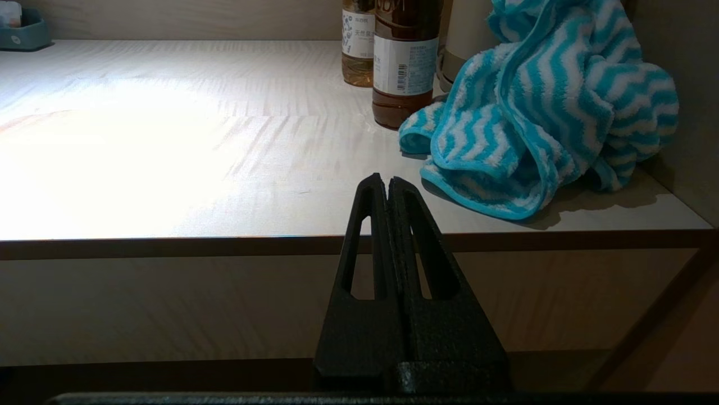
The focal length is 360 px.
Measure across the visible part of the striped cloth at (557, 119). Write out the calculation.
Actual size ~ 16.3 cm
Edge pixels: (471, 57), (631, 173)
Apparent size = sqrt((631 - 471)**2 + (173 - 57)**2) = 198 px
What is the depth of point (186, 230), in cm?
26.8
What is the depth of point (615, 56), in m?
0.27
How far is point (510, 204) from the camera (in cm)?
28.4
